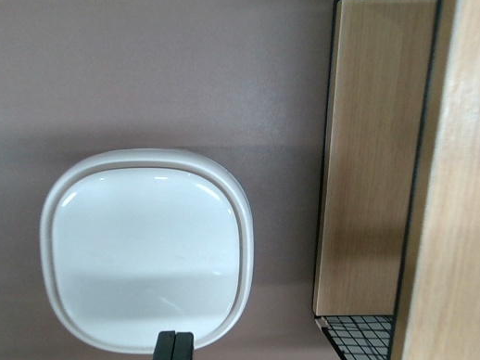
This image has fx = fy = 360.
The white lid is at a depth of 218 mm.
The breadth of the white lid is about 133 mm.
